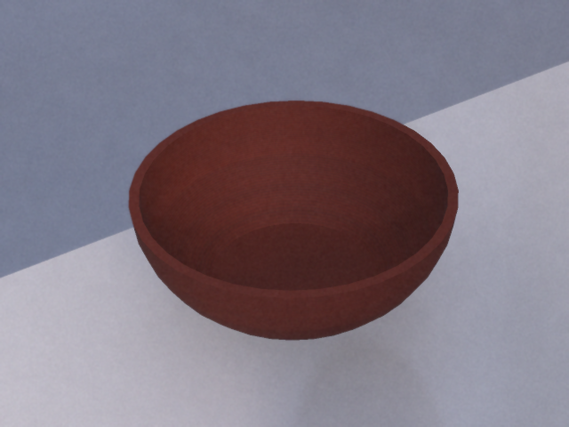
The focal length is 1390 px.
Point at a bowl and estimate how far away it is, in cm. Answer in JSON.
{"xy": [293, 216], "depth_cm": 43.9}
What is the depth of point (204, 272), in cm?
41.7
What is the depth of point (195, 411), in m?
0.38
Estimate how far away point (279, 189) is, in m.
0.44
